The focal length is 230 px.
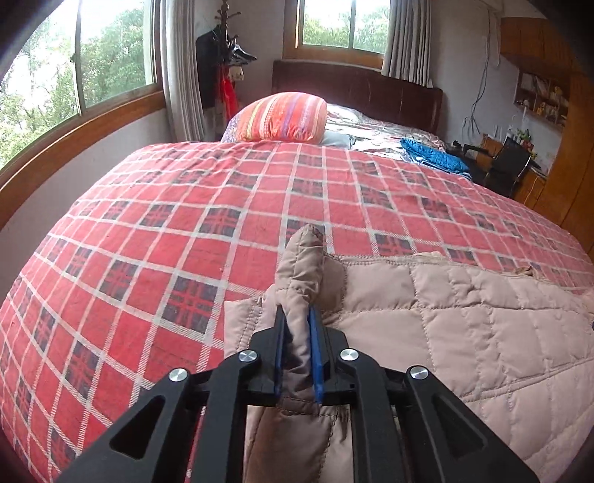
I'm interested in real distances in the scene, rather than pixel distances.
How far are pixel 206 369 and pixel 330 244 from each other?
153 mm

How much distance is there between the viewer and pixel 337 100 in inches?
74.03

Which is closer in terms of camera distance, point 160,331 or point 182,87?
point 160,331

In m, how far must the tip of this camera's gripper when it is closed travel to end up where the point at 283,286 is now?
0.02

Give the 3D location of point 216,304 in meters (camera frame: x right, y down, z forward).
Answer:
(-0.062, 0.041, 0.166)

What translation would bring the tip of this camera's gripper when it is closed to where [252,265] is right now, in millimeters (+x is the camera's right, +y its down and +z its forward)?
(-38, -23, 65)

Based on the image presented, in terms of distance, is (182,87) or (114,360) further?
(182,87)

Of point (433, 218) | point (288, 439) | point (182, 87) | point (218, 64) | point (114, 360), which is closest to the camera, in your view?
point (288, 439)

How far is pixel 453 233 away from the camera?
23.9cm

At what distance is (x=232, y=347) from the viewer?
0.12 metres

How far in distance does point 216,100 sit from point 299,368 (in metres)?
2.07

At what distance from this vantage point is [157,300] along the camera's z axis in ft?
0.53

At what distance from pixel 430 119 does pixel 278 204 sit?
2.44 m

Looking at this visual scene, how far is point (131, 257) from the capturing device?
19.4 centimetres

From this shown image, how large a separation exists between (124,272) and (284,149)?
33.7cm

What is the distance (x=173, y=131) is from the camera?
128.2 cm

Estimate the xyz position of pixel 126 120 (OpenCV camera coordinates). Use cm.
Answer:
(-99.8, -77.3, 88.4)

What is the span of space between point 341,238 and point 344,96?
2.26 metres

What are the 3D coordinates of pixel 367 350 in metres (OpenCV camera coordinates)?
(0.043, 0.059, 0.123)

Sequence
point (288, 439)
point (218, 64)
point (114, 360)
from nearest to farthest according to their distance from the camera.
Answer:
1. point (288, 439)
2. point (114, 360)
3. point (218, 64)

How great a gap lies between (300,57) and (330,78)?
0.40 m

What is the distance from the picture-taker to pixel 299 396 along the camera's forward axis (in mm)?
98

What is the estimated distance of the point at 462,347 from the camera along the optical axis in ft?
0.38

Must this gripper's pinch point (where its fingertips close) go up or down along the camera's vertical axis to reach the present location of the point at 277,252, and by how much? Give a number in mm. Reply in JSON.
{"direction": "up", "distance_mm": 34}

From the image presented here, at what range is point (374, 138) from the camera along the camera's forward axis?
143.1 centimetres

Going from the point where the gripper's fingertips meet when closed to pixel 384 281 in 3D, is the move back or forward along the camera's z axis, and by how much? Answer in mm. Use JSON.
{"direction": "forward", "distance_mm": 27}

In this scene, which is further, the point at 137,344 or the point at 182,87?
the point at 182,87
